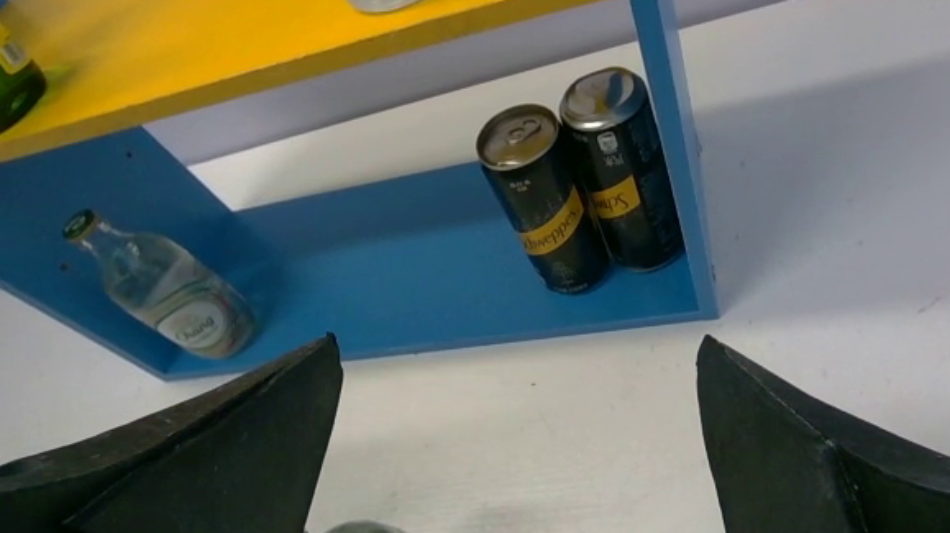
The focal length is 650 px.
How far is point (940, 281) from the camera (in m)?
0.420
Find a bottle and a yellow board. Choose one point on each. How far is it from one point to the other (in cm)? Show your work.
Bottle: at (151, 276), depth ≈ 50.3 cm
Yellow board: at (227, 10), depth ≈ 35.0 cm
Gap across the image ≈ 19.7 cm
Depth gap = 50.3 - 35.0 = 15.3 cm
Distance = √(gap across the image² + depth gap²) = √(19.7² + 15.3²) = 24.9 cm
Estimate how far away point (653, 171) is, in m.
0.411
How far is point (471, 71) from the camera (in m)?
0.711
